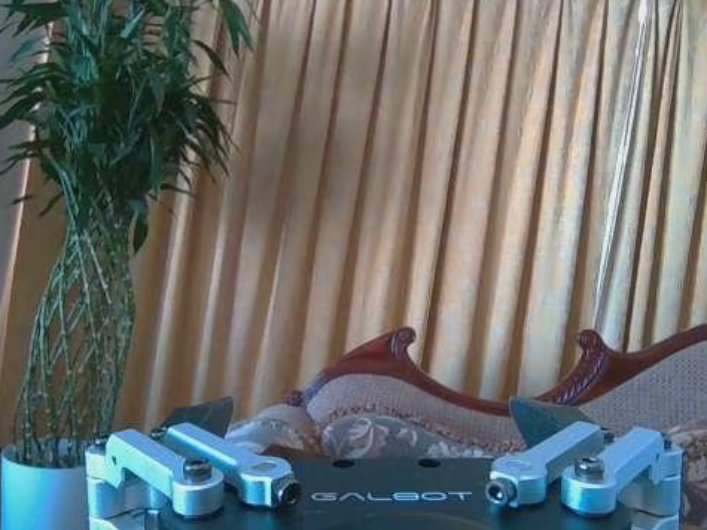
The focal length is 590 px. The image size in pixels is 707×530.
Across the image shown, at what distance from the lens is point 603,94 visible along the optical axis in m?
2.33

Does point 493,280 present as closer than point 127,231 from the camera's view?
No

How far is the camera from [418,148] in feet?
8.03

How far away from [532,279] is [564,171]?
44.3 cm

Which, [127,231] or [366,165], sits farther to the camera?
[366,165]

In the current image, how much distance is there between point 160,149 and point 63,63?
15.96 inches

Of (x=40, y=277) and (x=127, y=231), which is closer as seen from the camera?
(x=127, y=231)

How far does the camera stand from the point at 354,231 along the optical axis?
8.067ft

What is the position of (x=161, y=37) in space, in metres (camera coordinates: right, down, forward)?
(-0.649, -0.768, 1.971)

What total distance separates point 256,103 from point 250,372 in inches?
45.67

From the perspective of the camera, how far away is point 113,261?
1888 millimetres

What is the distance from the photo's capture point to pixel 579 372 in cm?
179.8

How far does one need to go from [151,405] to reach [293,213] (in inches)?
40.41

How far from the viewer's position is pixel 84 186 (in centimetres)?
181.8

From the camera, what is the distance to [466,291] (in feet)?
7.72

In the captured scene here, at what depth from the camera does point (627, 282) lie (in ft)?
7.52

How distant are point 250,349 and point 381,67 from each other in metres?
1.31

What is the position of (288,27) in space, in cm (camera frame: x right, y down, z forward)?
(-28.2, -102.1, 252.1)

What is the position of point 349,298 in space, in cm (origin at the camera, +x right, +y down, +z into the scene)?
(-2.0, 14.2, 247.3)

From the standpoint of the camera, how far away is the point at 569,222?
2.31 meters

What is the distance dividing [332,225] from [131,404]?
1.17 m
